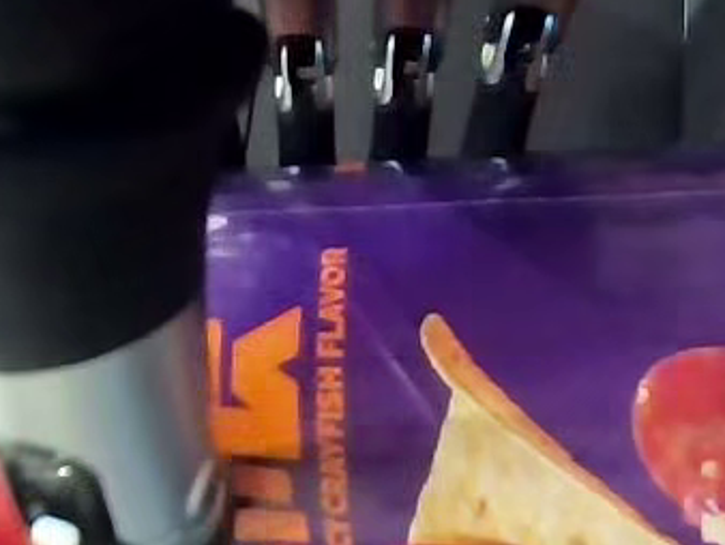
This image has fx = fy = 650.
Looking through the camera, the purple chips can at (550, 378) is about 9.0cm away.
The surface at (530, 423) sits 9.1cm from the camera.
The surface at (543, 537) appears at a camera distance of 9.4cm.
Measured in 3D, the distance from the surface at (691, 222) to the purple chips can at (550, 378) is 3.0cm.
